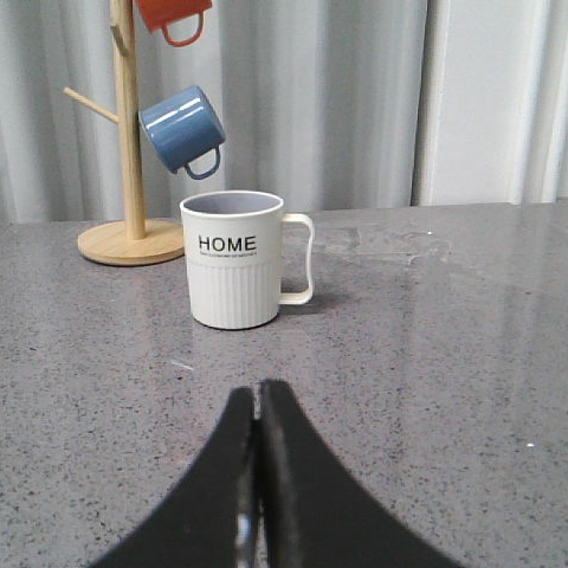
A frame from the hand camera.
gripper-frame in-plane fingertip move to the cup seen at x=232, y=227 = left: 0.7 inches, down: 1.7 inches
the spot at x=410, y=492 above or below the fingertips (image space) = below
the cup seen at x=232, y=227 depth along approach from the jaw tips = 11.6 inches
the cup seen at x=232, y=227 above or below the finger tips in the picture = above
